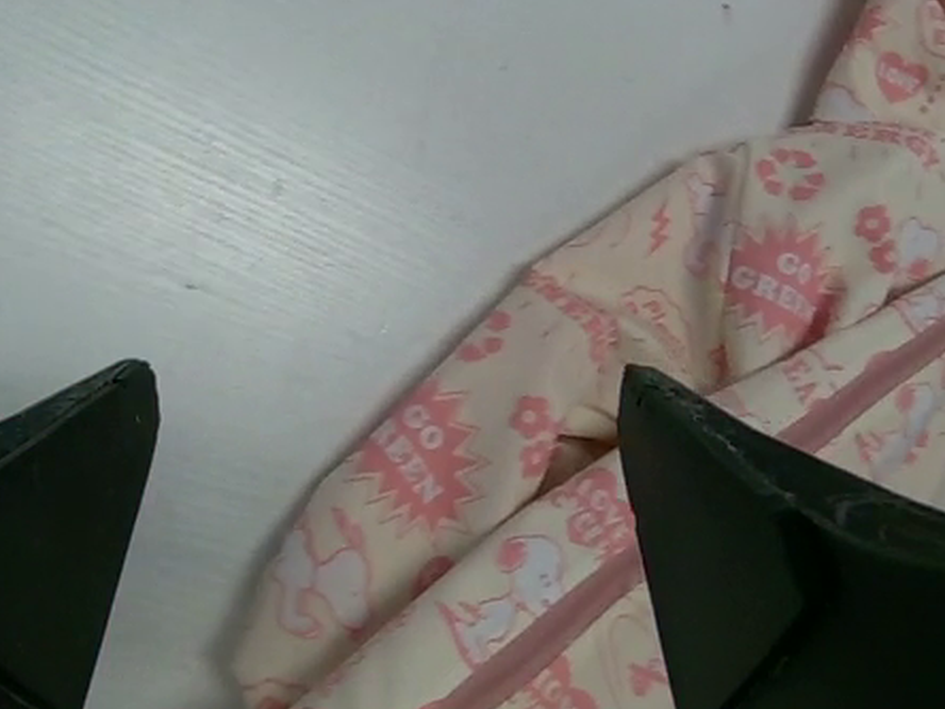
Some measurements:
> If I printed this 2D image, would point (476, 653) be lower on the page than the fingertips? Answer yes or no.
Yes.
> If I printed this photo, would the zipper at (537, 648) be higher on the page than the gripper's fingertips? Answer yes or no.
No.
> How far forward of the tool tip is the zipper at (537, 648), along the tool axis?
0.009 metres.
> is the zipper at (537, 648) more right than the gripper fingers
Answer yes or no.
Yes.
